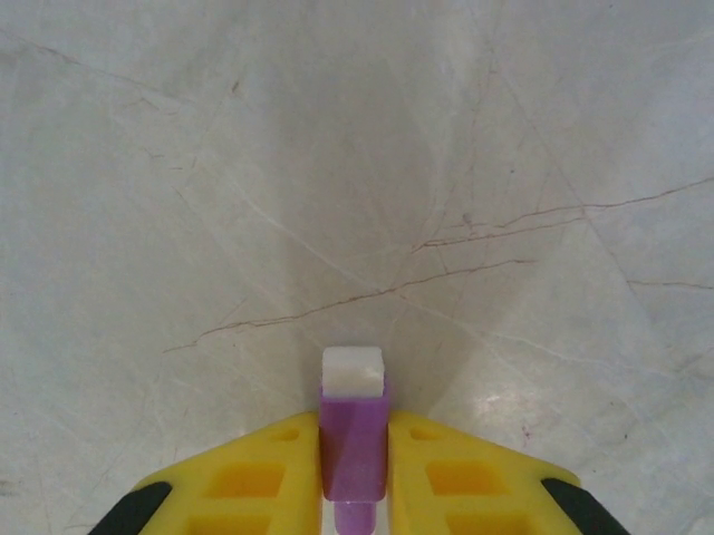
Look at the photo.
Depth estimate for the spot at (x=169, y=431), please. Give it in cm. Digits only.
9.4
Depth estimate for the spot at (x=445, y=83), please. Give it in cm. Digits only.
7.2
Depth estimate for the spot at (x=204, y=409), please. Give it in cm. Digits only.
9.2
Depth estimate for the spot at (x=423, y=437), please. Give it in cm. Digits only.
7.9
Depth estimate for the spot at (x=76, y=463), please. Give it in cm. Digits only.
9.7
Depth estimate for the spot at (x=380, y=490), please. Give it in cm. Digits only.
8.5
